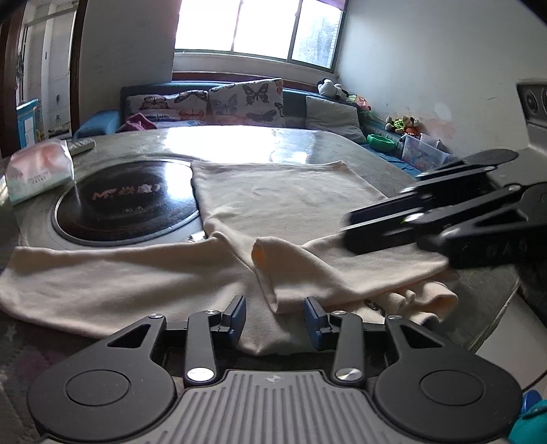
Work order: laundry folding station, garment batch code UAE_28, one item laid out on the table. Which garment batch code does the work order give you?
The garment batch code is UAE_28.
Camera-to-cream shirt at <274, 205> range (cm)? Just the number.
31.0
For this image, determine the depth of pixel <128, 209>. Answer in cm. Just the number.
27.2
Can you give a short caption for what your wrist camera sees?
Gripper over a garment on a table
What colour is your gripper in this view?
Black
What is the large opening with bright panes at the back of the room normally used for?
It is a window, used to let daylight into the room.
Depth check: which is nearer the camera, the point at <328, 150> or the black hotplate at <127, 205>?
black hotplate
